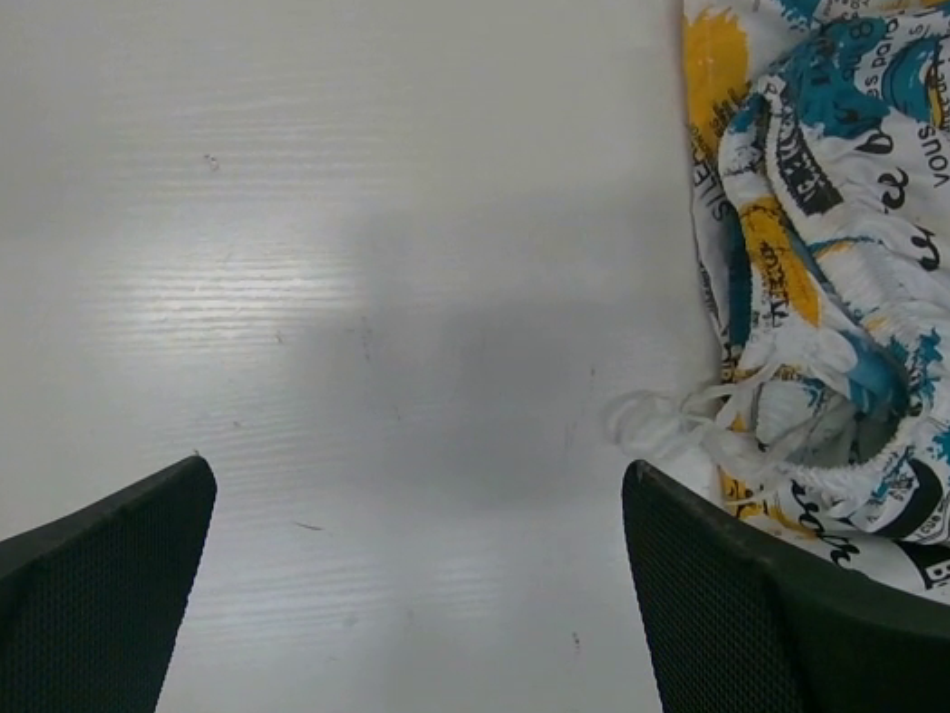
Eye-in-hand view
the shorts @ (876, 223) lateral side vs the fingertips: right
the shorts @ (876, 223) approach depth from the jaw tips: 16 cm
